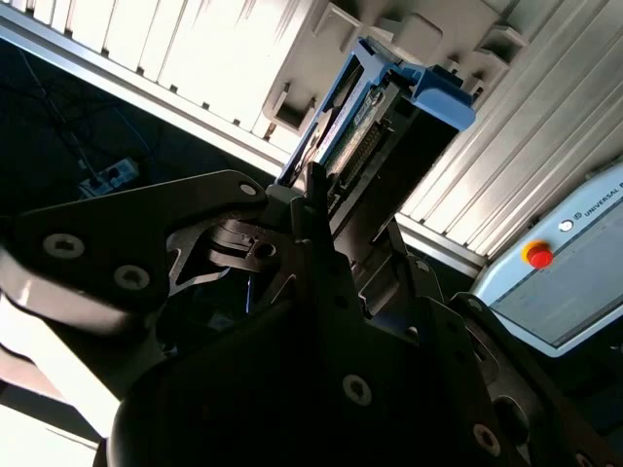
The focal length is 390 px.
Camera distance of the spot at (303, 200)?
12.0 cm
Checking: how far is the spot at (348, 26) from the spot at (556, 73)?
24.1 cm
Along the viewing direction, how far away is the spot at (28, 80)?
123.6 cm
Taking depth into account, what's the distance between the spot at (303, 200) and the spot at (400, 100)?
4.7 cm
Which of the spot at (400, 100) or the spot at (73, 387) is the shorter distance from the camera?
the spot at (73, 387)
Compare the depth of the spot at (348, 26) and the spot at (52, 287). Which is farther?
the spot at (348, 26)
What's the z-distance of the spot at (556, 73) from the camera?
42.6 cm
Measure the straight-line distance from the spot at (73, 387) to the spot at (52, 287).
1.9 cm
